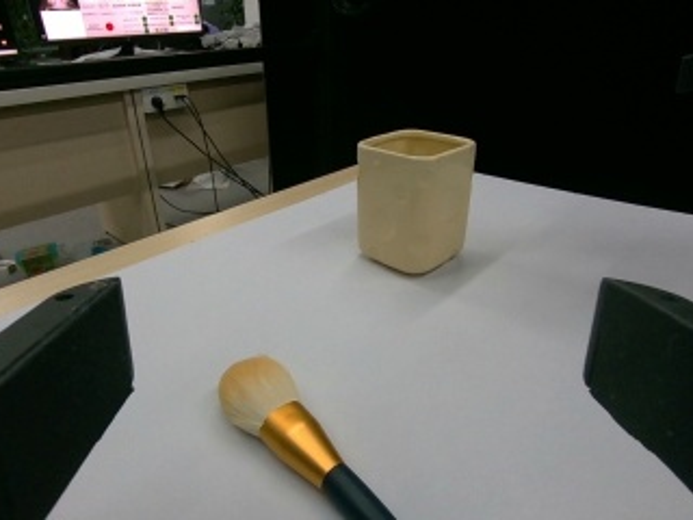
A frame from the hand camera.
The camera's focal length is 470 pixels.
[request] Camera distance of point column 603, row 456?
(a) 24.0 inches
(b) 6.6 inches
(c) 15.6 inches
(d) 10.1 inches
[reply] d
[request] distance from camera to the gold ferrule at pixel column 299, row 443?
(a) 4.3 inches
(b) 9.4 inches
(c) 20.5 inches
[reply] b
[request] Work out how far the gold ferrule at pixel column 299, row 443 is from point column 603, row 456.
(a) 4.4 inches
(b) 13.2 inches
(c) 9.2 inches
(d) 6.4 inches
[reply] d
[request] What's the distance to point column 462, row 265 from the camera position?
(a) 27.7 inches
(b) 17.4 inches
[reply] b
